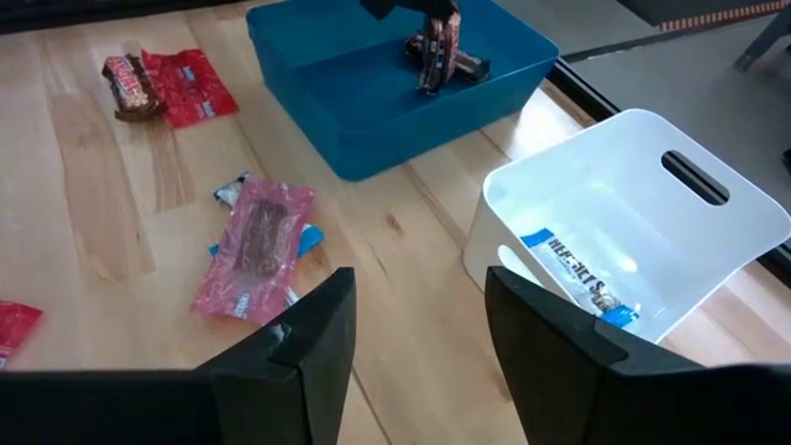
Q1. Does the packet at 586,288 lie left or right of the jaws?
A. right
B. left
A1. A

Q2. Does the brown candy bar at 139,100 lie left or right of the jaws?
A. left
B. right
A2. A

Q3. How far ahead of the fingertips, along the approach axis, is the brown candy bar at 139,100?
A. 26.7 cm
B. 52.5 cm
C. 13.6 cm
D. 6.9 cm
A3. A

Q4. Quick check: fingertips to the packet at 586,288, along the approach axis, how far?
A. 16.4 cm
B. 8.5 cm
C. 4.4 cm
A4. A

